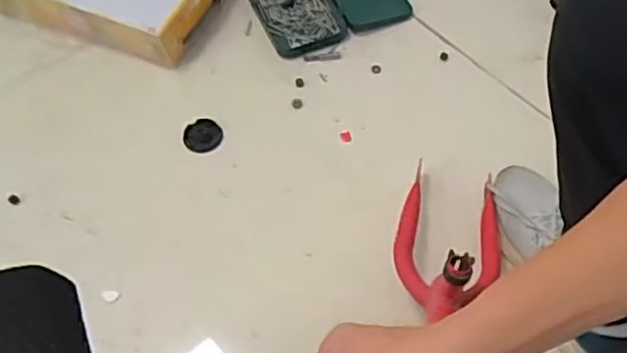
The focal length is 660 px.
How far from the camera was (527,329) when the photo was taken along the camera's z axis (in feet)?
1.16

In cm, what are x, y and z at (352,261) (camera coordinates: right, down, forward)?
(5.5, 11.3, 88.5)

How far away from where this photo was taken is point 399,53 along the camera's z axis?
1.05m

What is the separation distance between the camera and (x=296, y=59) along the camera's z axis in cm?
104.5

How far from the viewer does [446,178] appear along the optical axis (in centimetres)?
93.2

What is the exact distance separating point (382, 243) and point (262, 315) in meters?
0.18

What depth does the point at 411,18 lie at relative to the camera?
1.08 meters

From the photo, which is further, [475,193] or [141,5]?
[141,5]

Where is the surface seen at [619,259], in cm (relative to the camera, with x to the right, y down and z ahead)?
(16.0, 4.4, 33.1)

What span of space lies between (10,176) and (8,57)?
8.83 inches

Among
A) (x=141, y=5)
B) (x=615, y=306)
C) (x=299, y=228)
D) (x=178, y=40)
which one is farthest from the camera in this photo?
(x=141, y=5)

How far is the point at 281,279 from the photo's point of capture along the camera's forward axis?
2.873 ft

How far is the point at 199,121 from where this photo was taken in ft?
3.22

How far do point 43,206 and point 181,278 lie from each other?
0.22m

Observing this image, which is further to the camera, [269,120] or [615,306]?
[269,120]

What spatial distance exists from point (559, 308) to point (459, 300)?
37.2 cm

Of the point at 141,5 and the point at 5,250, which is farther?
the point at 141,5

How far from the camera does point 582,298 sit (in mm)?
340

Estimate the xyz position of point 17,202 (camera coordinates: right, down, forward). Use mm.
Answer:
(-391, 34, 936)

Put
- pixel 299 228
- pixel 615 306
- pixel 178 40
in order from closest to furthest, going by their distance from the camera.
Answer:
pixel 615 306 → pixel 299 228 → pixel 178 40

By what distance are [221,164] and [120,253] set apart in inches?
7.01

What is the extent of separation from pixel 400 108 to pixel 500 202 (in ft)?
0.77

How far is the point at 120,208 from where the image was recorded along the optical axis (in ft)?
3.08
